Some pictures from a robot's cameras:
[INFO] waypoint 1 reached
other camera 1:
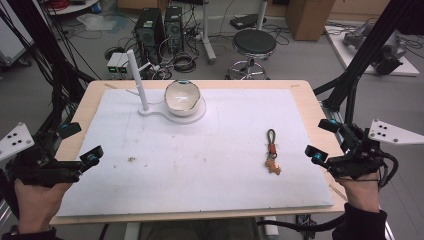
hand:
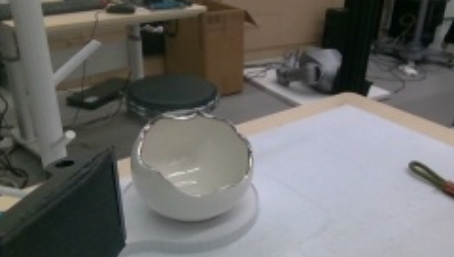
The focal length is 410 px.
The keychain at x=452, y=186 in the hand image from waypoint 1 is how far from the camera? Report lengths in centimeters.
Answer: about 54 centimeters
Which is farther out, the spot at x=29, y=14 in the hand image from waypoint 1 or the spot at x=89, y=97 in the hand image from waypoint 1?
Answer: the spot at x=89, y=97 in the hand image from waypoint 1
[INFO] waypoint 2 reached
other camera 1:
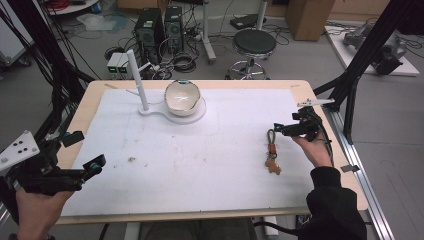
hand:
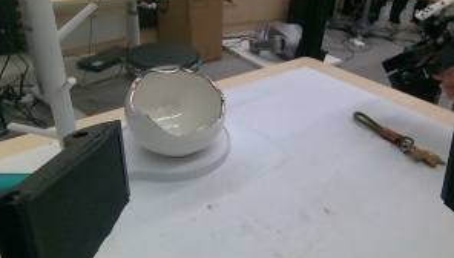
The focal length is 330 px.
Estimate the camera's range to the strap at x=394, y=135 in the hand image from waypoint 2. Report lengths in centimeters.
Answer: about 55 centimeters
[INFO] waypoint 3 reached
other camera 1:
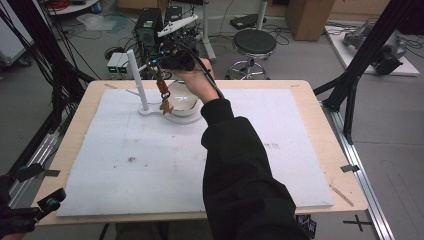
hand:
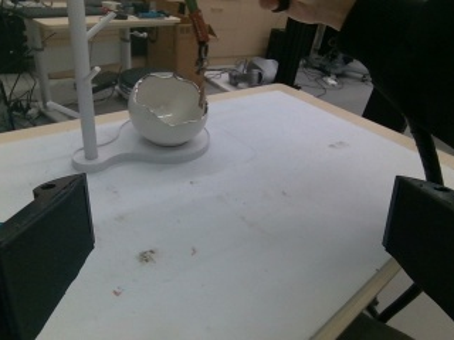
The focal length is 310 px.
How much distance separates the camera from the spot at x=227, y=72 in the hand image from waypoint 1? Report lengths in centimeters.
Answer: about 261 centimeters
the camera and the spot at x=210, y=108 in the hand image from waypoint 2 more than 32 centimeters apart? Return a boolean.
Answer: true
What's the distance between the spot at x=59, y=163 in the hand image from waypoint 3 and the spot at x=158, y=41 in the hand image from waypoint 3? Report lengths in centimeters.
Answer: about 231 centimeters
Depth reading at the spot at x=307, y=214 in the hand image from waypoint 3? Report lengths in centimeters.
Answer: about 46 centimeters
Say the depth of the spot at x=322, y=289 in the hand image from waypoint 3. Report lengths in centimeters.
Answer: about 35 centimeters
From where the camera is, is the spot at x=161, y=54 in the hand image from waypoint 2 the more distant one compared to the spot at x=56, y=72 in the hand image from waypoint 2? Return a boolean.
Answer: true
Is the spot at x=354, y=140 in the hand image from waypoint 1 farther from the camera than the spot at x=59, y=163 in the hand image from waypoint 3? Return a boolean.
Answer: true
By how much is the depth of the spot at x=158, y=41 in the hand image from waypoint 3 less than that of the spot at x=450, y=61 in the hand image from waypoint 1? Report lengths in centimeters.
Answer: 97 centimeters
